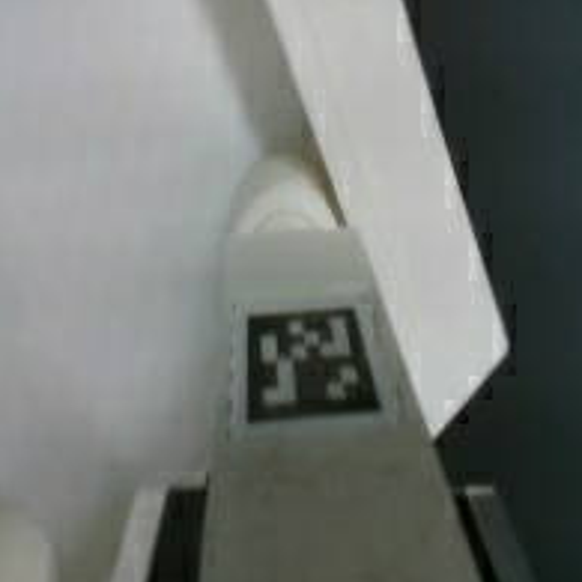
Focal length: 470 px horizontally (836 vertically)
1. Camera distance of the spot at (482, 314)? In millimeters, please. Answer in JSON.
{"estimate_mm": 135}
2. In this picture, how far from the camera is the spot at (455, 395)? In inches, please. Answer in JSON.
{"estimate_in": 5.4}
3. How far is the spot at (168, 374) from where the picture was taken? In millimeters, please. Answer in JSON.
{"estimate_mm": 156}
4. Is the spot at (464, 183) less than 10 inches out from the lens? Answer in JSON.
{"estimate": true}
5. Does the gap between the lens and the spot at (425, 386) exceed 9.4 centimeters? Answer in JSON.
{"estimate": true}
